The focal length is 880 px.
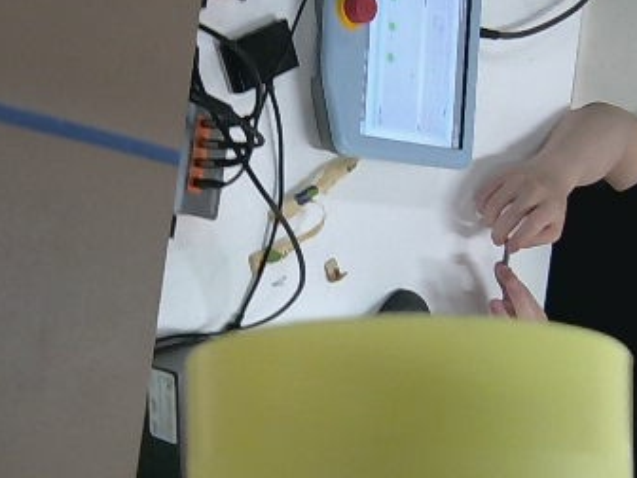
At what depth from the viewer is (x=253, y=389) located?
100mm

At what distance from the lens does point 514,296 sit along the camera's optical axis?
92.3cm

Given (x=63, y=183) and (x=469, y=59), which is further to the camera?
(x=469, y=59)

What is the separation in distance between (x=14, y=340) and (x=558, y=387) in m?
0.419

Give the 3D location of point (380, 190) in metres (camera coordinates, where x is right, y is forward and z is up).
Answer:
(0.060, 0.851, 0.047)

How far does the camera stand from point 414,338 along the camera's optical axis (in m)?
0.094

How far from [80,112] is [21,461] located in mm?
194

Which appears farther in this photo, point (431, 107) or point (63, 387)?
point (431, 107)

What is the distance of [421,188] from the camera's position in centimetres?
90.2

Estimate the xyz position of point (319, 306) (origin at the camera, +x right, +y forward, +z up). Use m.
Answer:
(0.001, 0.799, -0.062)

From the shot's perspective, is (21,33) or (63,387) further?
(63,387)

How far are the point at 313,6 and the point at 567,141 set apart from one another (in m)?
0.434

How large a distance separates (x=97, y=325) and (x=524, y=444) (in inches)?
17.34

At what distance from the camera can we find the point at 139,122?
51.6 cm

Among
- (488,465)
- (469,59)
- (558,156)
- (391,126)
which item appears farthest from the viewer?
(558,156)

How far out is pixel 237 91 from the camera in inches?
27.24

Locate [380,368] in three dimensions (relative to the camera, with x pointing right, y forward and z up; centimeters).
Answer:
(0.7, 9.3, -1.4)

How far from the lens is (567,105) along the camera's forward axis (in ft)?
3.673

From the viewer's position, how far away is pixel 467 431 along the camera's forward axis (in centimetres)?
9.1

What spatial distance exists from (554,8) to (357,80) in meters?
0.422

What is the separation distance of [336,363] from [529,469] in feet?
0.076

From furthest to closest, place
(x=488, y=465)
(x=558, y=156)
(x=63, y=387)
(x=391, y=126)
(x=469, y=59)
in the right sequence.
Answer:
(x=558, y=156) → (x=469, y=59) → (x=391, y=126) → (x=63, y=387) → (x=488, y=465)

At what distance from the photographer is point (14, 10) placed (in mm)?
456
